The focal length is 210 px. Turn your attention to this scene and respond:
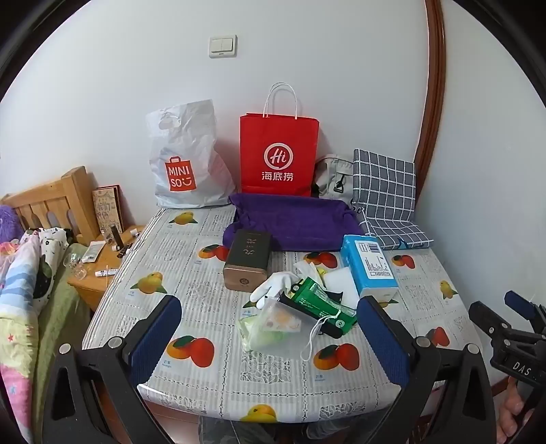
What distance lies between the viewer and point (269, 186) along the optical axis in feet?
2.13

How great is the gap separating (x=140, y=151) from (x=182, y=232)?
0.43 meters

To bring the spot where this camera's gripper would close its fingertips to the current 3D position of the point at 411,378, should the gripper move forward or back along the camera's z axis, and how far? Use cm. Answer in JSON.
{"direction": "back", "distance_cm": 8.3}

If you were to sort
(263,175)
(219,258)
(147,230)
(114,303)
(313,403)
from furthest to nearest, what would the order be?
(263,175) > (147,230) > (219,258) > (114,303) > (313,403)

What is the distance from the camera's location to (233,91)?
555 millimetres

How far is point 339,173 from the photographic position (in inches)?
24.85

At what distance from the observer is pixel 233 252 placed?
1.303 ft

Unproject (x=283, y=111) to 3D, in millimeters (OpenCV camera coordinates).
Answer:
(47, -418, 605)

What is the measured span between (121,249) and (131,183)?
0.911 feet

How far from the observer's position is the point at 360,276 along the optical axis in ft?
1.23

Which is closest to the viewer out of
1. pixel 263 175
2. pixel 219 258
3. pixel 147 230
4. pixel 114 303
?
pixel 114 303

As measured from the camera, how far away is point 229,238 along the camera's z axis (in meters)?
0.48

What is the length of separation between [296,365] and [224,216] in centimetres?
44.3

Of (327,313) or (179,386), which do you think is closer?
(179,386)

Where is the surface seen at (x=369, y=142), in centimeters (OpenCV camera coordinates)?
(37.5, -35.8, 66.9)

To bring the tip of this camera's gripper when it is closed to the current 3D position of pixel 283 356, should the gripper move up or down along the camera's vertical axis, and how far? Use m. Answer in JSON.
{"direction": "down", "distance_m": 0.158}

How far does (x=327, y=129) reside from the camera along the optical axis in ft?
2.12

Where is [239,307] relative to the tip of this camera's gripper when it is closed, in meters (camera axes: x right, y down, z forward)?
(-0.056, 0.096, 0.240)

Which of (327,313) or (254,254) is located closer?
(327,313)

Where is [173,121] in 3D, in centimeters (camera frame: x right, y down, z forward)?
(-24.0, -29.0, 42.6)

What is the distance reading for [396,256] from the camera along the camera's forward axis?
505 mm

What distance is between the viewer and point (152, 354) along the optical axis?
7.0 cm

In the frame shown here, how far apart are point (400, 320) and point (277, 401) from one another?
0.29 metres

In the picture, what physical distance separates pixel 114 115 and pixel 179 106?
435 mm

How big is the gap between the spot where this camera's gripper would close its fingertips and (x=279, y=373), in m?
0.23

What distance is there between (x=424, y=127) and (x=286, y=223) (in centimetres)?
71.0

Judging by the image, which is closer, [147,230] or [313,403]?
[313,403]
